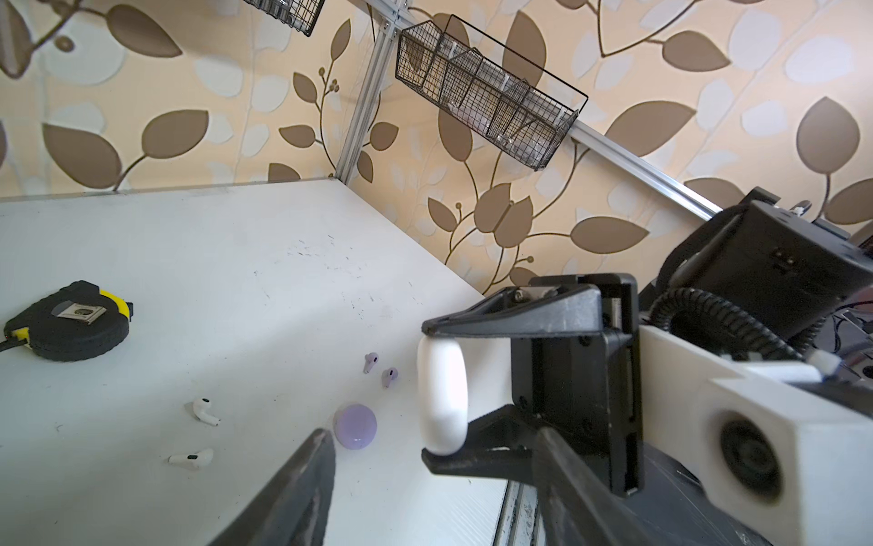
Operator: Give the straight-line distance between the tape measure at [74, 325] and the tool tip.
Options: 14 cm | 40 cm | 20 cm | 28 cm
Robot: 40 cm
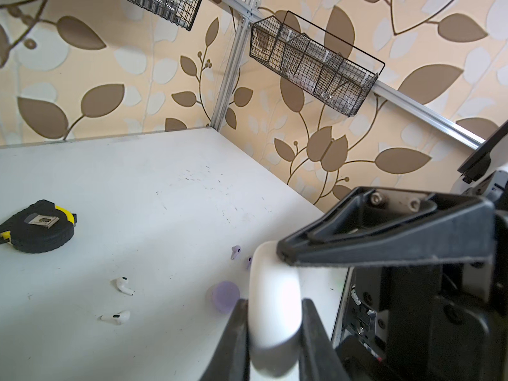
Operator: Give the straight-line distance between the tape measure at [37, 229] and the tool tip.
Options: 20 cm | 40 cm
Robot: 40 cm
